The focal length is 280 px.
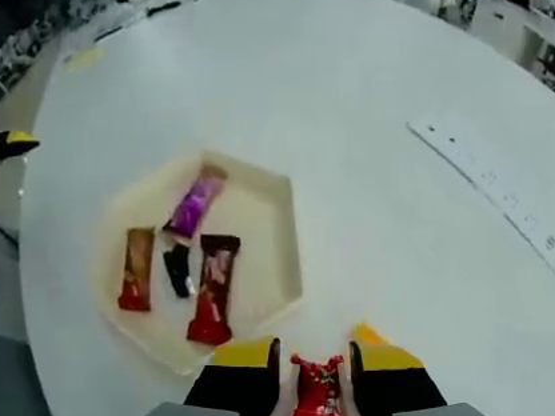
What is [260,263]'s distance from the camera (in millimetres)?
250

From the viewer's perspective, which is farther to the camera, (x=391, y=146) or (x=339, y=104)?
(x=339, y=104)

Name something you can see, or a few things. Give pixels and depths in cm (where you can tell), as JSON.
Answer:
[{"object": "white power strip", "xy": [495, 192], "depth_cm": 28.0}, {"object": "small red snack packet", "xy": [319, 388]}, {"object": "beige hexagonal tray", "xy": [258, 200], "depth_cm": 28.6}]

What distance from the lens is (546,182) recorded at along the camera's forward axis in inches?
11.19

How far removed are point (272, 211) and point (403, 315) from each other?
15.7cm

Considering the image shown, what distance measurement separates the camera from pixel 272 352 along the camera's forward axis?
0.300 ft

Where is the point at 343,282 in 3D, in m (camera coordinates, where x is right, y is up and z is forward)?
(0.058, -0.066, 0.242)

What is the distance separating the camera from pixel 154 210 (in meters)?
0.29

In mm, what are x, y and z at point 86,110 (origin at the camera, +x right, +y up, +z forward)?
(-398, 199, 457)

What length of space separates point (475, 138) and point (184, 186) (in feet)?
1.32

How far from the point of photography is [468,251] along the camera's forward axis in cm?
24.3

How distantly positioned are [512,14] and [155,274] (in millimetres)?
2338

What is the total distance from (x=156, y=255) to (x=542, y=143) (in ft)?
2.02

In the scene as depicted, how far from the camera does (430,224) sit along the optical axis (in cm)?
26.5

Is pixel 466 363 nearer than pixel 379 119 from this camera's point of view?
Yes

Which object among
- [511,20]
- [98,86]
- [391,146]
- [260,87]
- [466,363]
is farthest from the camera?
[511,20]

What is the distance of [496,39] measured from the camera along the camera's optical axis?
51.26 inches

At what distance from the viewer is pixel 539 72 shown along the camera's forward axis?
1.72m
